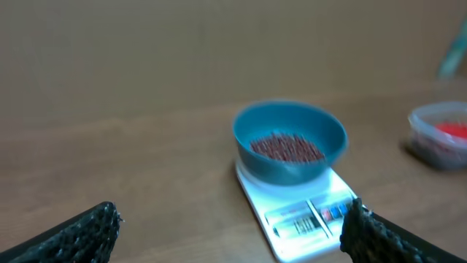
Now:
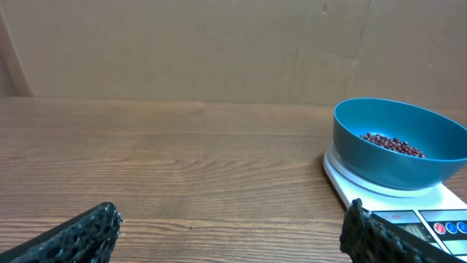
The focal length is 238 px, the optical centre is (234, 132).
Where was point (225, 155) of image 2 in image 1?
[140, 180]
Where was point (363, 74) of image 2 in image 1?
[269, 69]
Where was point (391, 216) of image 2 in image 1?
[288, 211]
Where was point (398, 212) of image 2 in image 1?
[294, 205]
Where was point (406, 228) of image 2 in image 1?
[300, 219]
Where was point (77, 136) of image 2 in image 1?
out of view
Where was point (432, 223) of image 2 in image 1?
[319, 210]
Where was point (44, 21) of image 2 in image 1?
out of view
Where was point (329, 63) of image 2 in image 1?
[236, 63]
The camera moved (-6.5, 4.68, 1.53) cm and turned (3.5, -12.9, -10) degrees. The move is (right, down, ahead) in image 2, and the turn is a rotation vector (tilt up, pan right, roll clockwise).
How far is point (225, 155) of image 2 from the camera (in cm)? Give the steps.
Match in image 1: (140, 180)
Lens distortion: small
Without the rotation = (140, 180) rotated by (-3.5, 12.9, 10) degrees = (189, 180)
Disparity in x = 189 - 225 = -36 px
Pixels from centre = 189 - 234 = -45 px
Depth = (focal length * move right - pixels from centre * move ahead) / disparity = (238 * (-6.5) - (-45) * 1.53) / (-36) = (-1547 - (-68.85)) / (-36) = -1478.15 / (-36) = 41.1 cm
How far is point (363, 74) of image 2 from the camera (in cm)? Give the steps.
Match in image 1: (269, 69)
Lens distortion: small
Without the rotation = (269, 69) rotated by (-3.5, 12.9, 10) degrees = (335, 93)
Disparity in x = 335 - 363 = -28 px
Pixels from centre = 335 - 234 = 101 px
Depth = (focal length * move right - pixels from centre * move ahead) / disparity = (238 * (-6.5) - 101 * 1.53) / (-28) = (-1547 - 154.53) / (-28) = -1701.53 / (-28) = 60.8 cm
